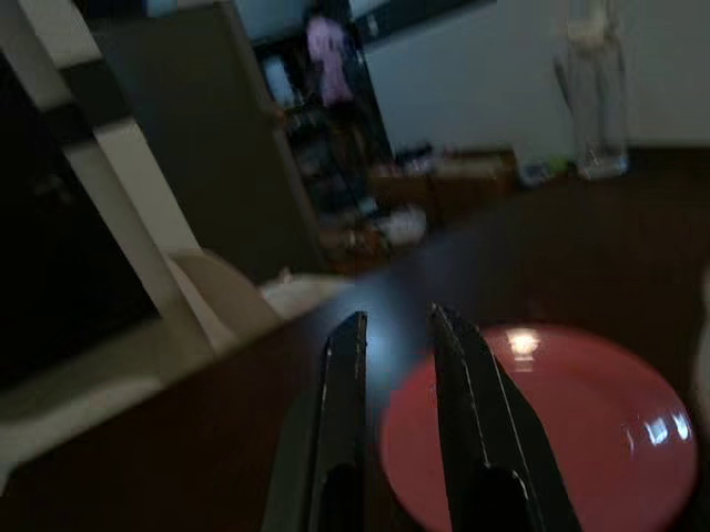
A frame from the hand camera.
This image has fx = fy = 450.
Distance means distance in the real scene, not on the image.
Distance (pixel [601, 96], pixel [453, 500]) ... 28.3 in.
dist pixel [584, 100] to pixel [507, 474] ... 28.5 in.
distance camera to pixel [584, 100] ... 26.1 in.
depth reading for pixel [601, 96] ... 25.6 in.
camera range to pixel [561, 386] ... 13.9 in.
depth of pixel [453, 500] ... 3.0 in.
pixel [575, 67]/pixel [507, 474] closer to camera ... Pixel [507, 474].
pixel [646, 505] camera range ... 10.0 in.
